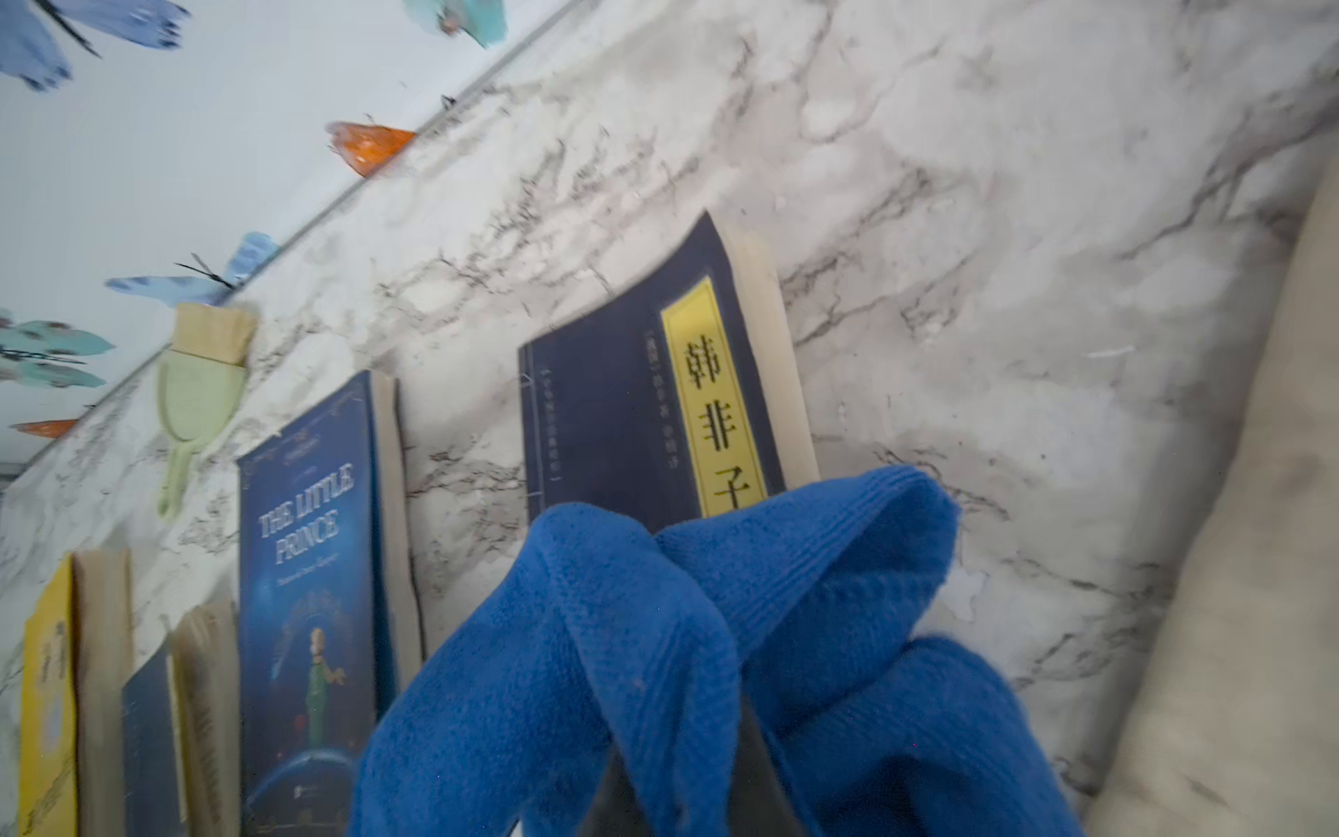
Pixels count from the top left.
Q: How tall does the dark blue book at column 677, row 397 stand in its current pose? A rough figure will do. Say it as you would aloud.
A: Three centimetres.
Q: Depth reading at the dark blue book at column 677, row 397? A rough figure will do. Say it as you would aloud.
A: Eighteen centimetres.
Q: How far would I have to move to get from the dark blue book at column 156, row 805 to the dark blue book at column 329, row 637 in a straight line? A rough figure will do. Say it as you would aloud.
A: Eighteen centimetres.
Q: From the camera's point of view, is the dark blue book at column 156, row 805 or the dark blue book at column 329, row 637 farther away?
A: The dark blue book at column 156, row 805.
